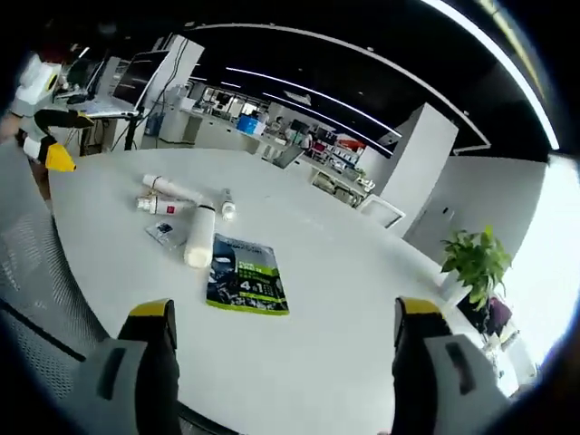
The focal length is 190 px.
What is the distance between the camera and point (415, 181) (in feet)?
7.233

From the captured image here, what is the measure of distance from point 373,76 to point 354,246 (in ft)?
10.059

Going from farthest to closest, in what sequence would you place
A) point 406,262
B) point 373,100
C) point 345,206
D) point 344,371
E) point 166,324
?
point 373,100, point 345,206, point 406,262, point 344,371, point 166,324

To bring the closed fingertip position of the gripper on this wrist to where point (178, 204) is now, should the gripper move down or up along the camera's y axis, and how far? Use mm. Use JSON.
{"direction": "up", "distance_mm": 80}

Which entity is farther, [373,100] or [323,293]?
[373,100]

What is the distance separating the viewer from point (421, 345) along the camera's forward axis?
5.2 cm

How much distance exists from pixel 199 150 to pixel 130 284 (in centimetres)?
75.9

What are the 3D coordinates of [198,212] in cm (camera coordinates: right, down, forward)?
(-15.4, -0.9, 30.6)

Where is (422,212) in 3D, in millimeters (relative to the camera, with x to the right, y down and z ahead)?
(2320, -84, 2678)

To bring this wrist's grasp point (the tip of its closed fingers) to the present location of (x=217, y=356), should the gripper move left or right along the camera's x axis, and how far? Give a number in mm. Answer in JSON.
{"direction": "left", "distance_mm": 85}

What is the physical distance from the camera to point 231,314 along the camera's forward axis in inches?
8.24

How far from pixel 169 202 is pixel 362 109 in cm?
482.9

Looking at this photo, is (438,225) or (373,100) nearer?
(438,225)

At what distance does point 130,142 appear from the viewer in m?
0.570

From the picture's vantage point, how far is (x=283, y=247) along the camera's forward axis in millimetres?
403

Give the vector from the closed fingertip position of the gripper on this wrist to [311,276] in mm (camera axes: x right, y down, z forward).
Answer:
(35, 59, 226)

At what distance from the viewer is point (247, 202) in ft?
1.716

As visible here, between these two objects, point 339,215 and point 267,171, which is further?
point 267,171

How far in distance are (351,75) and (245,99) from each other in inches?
133.34

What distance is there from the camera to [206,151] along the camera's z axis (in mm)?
819

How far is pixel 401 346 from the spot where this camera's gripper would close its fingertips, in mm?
77

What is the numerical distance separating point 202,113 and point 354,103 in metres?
3.386

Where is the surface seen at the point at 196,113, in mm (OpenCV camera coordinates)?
(-1633, -1864, 2790)

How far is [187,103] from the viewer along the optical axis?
9.079ft

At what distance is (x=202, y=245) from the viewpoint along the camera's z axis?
242mm

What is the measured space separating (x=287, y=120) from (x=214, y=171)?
555.1cm

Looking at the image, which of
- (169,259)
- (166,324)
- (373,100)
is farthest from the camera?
(373,100)
